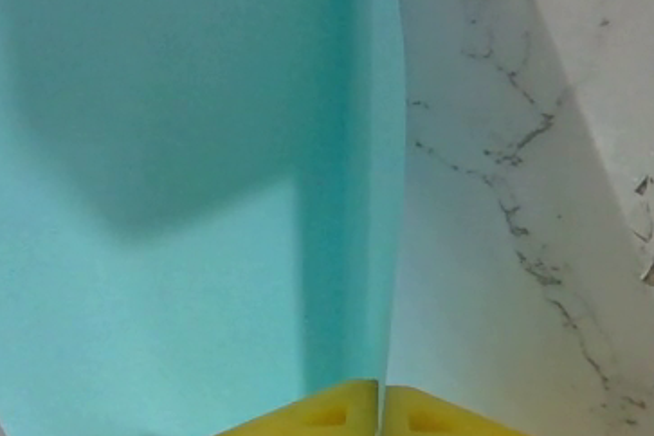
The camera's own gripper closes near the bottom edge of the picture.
Prompt: need to line up on the plane at pixel column 123, row 125, how much each way
(in cm)
Response: You'd go 4.2 cm left and 2.7 cm up.

Prompt: Please estimate how far the plane at pixel column 123, row 125 lies ahead of the gripper tips along its pointing axis. (in cm)
Response: Something like 3.6 cm.

